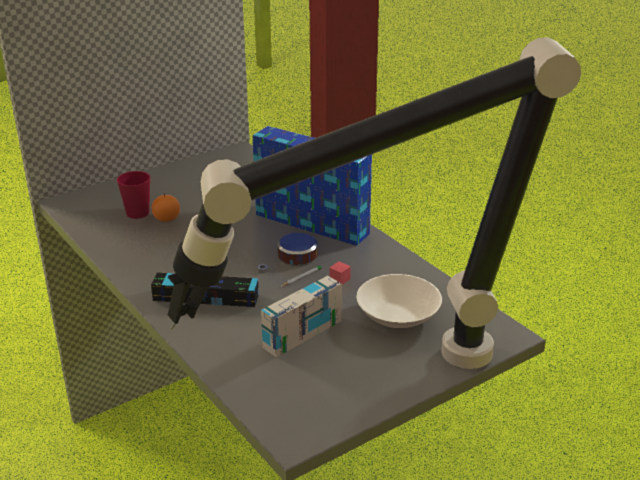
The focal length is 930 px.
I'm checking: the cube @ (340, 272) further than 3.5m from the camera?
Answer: No.
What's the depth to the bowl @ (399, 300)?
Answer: Depth: 1.84m.
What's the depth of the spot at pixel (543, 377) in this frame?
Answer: Somewhere near 2.72m.
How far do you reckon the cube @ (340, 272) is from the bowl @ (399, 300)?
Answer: My estimate is 0.13m.
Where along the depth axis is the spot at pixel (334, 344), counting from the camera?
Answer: Approximately 1.73m.
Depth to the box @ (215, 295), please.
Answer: 1.83m.
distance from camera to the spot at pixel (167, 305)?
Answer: Somewhere near 1.84m.
